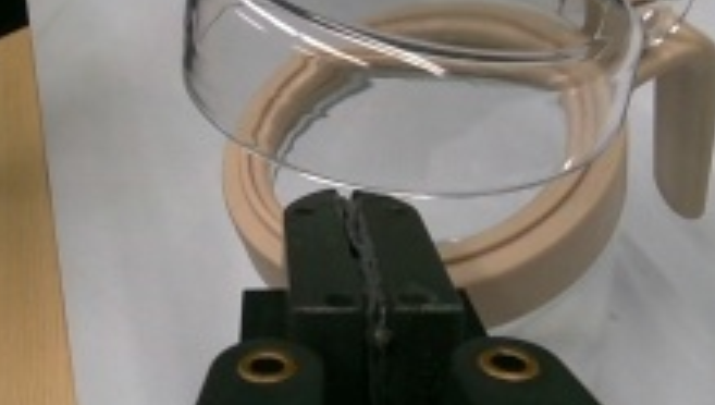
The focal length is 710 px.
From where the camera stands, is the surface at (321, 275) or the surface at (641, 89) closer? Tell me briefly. The surface at (321, 275), it seems.
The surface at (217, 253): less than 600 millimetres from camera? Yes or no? yes
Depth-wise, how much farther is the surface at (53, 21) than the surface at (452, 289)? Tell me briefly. By about 291 millimetres.
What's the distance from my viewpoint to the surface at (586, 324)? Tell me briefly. Estimated at 211 millimetres.
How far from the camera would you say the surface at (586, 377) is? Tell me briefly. Maybe 201 millimetres.
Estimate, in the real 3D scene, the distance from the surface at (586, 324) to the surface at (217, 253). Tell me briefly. 124 millimetres
